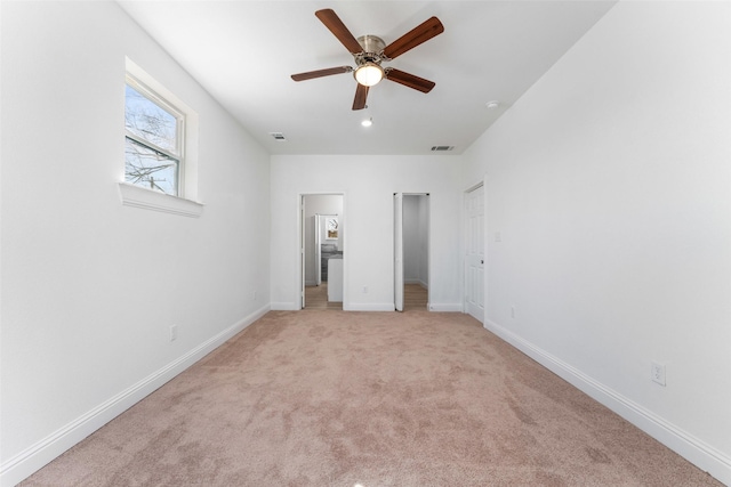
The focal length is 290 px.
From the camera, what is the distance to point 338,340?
11.0 feet

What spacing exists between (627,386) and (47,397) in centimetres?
320

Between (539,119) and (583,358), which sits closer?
(583,358)

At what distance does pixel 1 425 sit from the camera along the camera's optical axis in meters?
1.24

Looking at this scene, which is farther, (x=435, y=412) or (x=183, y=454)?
(x=435, y=412)

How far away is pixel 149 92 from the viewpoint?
7.46 feet

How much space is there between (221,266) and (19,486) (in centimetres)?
209

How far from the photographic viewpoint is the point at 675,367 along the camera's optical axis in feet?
5.02

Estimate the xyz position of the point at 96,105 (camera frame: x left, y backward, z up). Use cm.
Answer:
(158, -170, 81)

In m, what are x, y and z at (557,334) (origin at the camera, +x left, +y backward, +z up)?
(-1.62, -2.43, -0.77)

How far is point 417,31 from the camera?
5.63 feet

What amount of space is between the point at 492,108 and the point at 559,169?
121 centimetres

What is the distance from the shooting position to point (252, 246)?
4.14 m

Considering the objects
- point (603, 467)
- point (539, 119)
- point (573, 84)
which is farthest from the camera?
point (539, 119)

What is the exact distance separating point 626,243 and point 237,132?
154 inches

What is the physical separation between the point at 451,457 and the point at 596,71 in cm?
264

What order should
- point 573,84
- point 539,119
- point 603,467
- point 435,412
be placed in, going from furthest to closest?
point 539,119, point 573,84, point 435,412, point 603,467

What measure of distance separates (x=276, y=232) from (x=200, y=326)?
2.32m

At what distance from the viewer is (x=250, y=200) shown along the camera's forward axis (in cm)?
404

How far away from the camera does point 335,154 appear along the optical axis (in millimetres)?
4863

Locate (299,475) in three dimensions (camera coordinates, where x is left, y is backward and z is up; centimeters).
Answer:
(31, -136, -109)

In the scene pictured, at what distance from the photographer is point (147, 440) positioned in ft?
5.24

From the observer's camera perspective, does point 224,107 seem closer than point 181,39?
No
